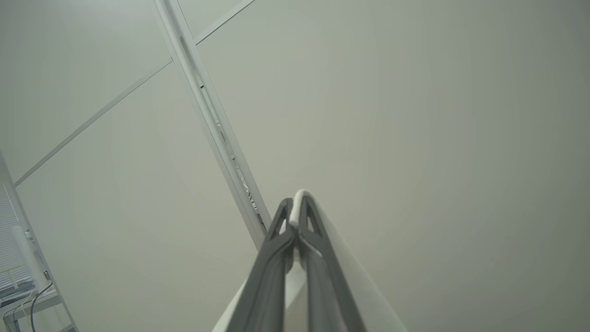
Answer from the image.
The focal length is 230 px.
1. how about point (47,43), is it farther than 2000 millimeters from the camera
Nope.
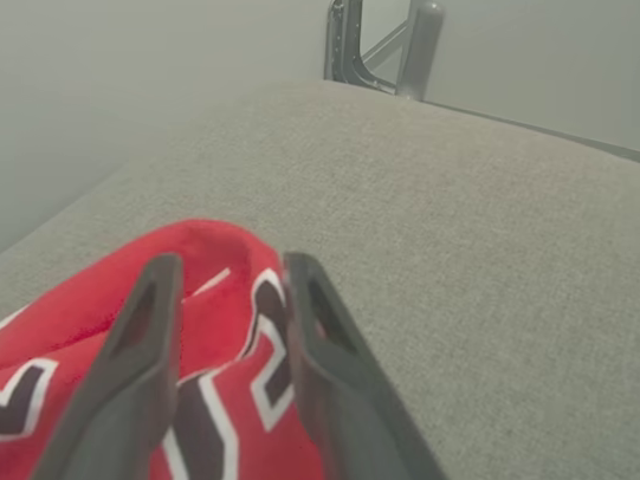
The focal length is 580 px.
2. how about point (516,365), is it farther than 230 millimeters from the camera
Yep.
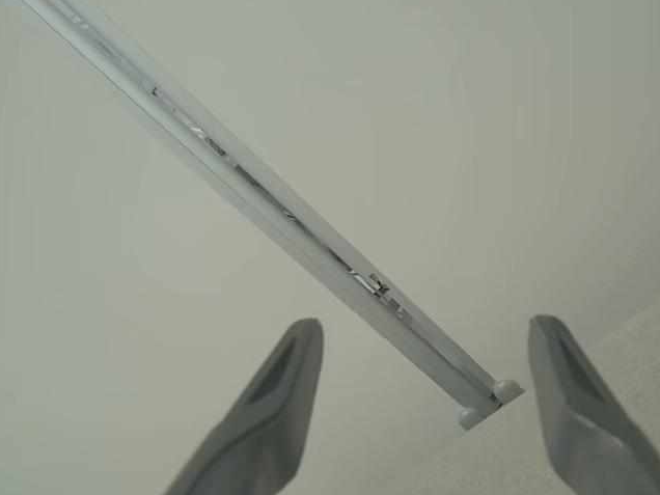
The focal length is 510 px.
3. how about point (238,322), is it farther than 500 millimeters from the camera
Yep.
